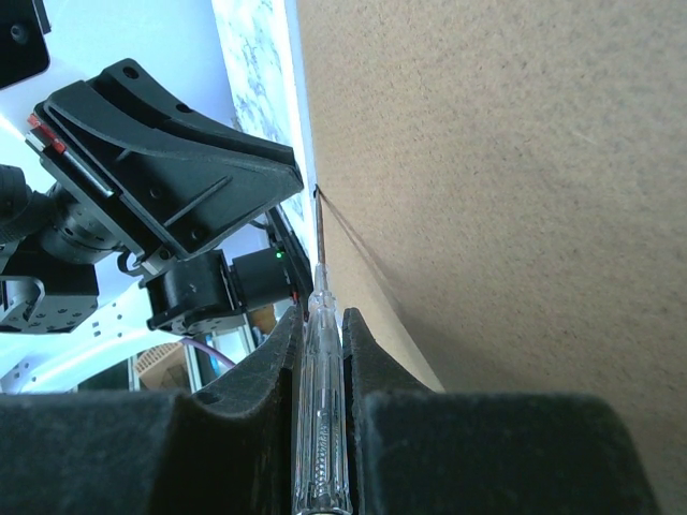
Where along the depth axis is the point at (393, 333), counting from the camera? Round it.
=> 16 centimeters.
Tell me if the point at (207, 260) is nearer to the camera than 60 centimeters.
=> Yes.
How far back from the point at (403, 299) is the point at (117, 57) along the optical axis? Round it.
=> 38 centimeters.
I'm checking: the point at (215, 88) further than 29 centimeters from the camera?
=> Yes.
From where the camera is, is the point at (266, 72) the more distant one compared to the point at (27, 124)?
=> Yes.
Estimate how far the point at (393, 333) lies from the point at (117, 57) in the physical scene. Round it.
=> 55 centimeters.
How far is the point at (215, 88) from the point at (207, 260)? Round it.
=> 29 centimeters.
